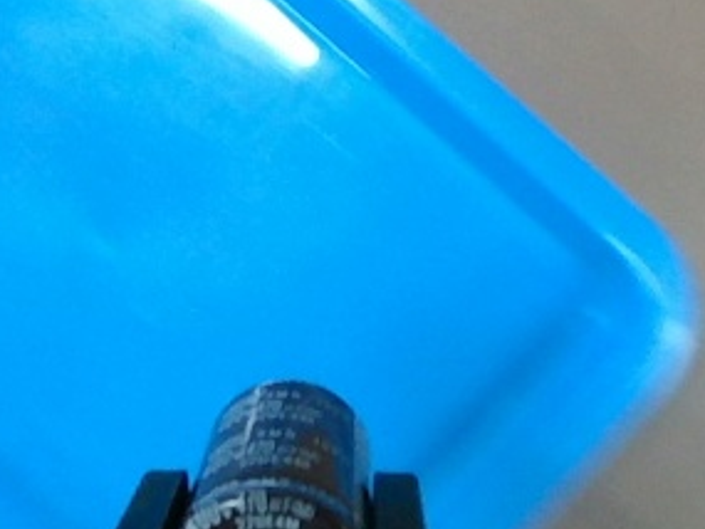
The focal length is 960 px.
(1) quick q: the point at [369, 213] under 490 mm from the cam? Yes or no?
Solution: yes
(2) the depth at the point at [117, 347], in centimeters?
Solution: 34.5 cm
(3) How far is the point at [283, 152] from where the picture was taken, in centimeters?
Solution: 33.3 cm
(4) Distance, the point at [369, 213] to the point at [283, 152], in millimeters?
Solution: 37 mm
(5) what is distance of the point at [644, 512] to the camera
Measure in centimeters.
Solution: 33.9 cm
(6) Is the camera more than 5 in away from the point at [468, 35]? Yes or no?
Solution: yes
